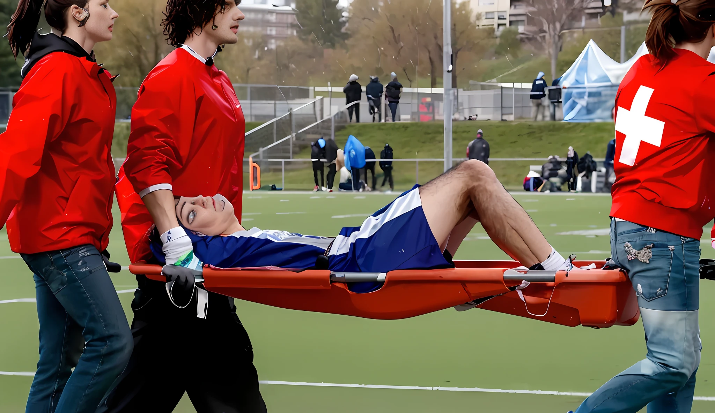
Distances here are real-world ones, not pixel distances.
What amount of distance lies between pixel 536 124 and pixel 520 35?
78.0ft

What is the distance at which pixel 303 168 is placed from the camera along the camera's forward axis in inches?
1228

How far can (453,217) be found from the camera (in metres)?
3.71

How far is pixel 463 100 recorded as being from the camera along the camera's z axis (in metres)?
39.6

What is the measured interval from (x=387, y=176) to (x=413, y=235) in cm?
2300

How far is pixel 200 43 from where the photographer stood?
3891mm

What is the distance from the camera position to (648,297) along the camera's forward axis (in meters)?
3.23

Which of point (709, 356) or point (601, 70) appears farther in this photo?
point (601, 70)

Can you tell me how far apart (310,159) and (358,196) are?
1082cm

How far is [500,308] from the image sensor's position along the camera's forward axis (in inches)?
148

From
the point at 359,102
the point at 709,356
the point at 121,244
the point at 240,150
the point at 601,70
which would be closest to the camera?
the point at 240,150

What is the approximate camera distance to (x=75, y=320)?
131 inches

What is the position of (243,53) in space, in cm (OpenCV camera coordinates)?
(-815, -1092, 5897)

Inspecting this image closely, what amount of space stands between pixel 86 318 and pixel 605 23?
56.4m

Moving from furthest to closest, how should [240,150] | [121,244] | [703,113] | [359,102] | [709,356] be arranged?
[359,102], [121,244], [709,356], [240,150], [703,113]

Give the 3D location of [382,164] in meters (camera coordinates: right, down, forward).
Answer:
(0.81, -1.35, 26.39)

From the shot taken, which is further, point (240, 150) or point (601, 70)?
point (601, 70)

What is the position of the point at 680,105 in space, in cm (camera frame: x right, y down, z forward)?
(125, -39, 319)

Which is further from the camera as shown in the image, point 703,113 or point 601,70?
point 601,70

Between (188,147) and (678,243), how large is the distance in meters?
2.13

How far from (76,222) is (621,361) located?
12.4ft

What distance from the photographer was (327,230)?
13391 millimetres

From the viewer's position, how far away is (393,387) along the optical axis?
4.97 meters
